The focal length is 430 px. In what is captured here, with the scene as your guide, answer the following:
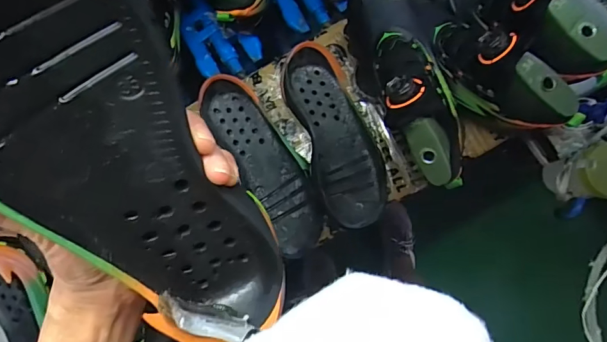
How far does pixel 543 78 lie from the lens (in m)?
0.441

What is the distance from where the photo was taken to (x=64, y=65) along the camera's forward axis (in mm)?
175

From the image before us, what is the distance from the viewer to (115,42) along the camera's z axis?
17.7cm

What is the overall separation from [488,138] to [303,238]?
0.270 meters

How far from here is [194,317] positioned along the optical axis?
0.230 meters

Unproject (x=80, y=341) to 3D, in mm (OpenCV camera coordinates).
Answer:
(-127, 97, 245)

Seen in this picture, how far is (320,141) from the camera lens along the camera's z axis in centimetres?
52.7

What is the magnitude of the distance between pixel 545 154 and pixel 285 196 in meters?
0.401

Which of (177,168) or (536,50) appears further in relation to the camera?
(536,50)

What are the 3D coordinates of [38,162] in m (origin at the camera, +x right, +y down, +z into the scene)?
(-0.116, -0.004, 0.189)

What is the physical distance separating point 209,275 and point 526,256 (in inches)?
44.68

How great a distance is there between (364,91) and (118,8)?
0.425m

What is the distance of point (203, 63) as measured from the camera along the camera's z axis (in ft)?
2.008

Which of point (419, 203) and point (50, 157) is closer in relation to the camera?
point (50, 157)

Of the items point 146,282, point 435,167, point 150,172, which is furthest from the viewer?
point 435,167

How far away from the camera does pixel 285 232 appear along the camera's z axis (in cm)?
54.1

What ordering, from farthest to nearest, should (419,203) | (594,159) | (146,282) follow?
(419,203) → (594,159) → (146,282)

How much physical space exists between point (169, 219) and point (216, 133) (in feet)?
1.089

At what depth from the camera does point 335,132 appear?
1.778 feet

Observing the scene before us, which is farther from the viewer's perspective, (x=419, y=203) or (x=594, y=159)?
(x=419, y=203)

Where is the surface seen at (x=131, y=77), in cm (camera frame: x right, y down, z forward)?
(-7.5, -4.1, 18.8)

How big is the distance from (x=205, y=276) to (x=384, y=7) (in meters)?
0.345

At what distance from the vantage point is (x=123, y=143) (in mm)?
201
